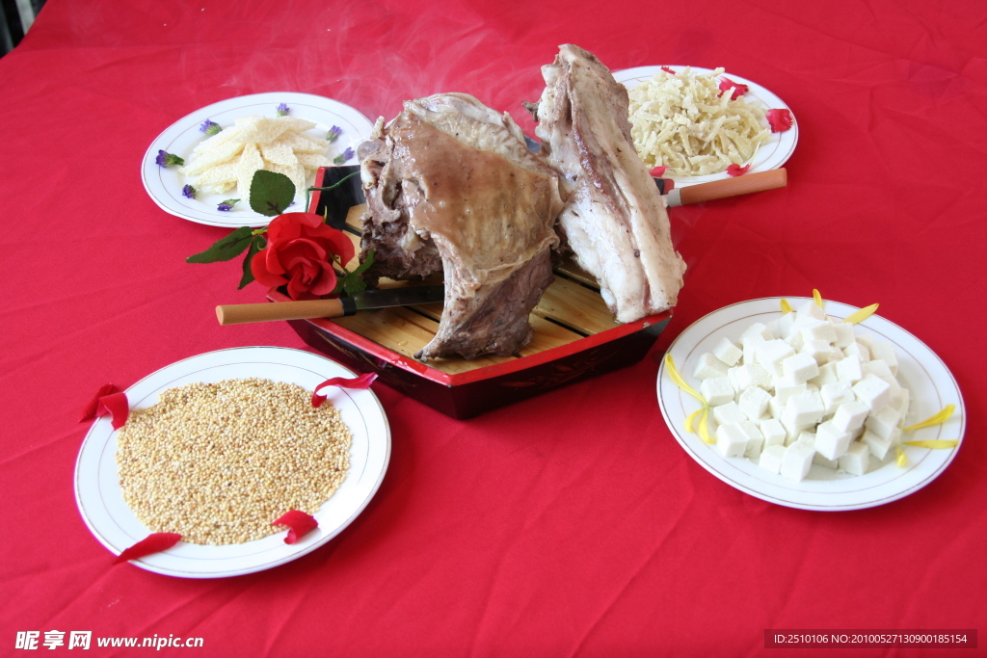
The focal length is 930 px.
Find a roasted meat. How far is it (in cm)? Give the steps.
Pixel: (605, 187)
Opposite edges: (560, 48), (647, 315)
Size in pixels = √((647 − 560)² + (315 − 48)²) = 281 px
Actual size ≈ 19.5 cm
Depth = focal length × actual size ÷ size in pixels = 930 × 19.5 ÷ 281 = 64.5 cm
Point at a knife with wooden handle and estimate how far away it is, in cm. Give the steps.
Pixel: (329, 304)
Opposite edges: (216, 317), (443, 293)
Size in pixels = √((443 − 216)² + (317 − 293)²) = 228 px
Actual size ≈ 15.9 cm
Depth = focal length × actual size ÷ size in pixels = 930 × 15.9 ÷ 228 = 64.9 cm
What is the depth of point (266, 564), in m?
0.558
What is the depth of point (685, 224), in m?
0.824
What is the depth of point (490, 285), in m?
0.623
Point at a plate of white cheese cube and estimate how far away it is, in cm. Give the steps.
Pixel: (812, 404)
Opposite edges: (660, 371), (962, 434)
Size in pixels = √((962 − 660)² + (434 − 371)²) = 309 px
Actual size ≈ 20.0 cm
Depth = focal length × actual size ÷ size in pixels = 930 × 20.0 ÷ 309 = 60.2 cm
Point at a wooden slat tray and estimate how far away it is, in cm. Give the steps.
Pixel: (486, 377)
Opposite edges: (273, 297), (643, 356)
Size in pixels = √((643 − 273)² + (356 − 297)²) = 375 px
Actual size ≈ 26.7 cm
Depth = focal length × actual size ÷ size in pixels = 930 × 26.7 ÷ 375 = 66.2 cm
